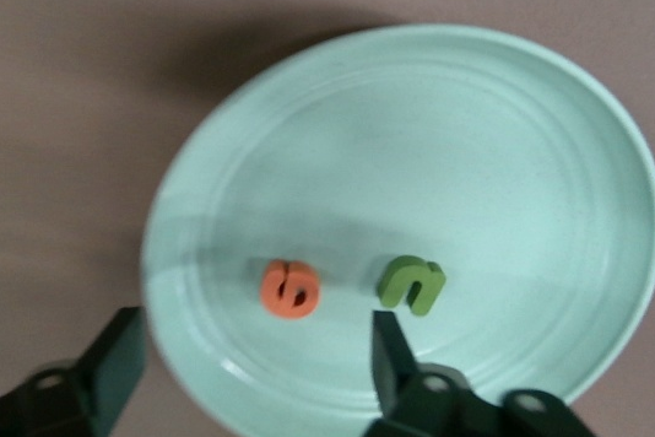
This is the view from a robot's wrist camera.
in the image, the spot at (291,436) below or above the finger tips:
below
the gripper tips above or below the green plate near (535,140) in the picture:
below
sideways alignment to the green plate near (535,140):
right 10.6cm
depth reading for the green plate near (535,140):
18.5cm
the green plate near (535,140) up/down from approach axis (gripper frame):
up 6.3cm
